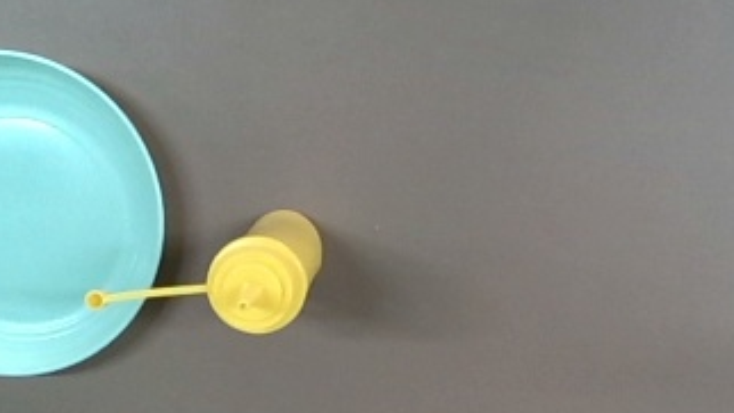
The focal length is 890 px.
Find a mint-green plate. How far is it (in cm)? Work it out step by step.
Position in the image: (1, 192)
Opposite edges: (3, 51), (3, 375)
Size in the image = 375 - 51 = 324 px
Actual size ≈ 20.0 cm
Depth = focal length · actual size / size in the image = 890 · 20.0 / 324 = 54.9 cm
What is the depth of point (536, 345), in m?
0.57
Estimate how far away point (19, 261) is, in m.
0.56
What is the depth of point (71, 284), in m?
0.56
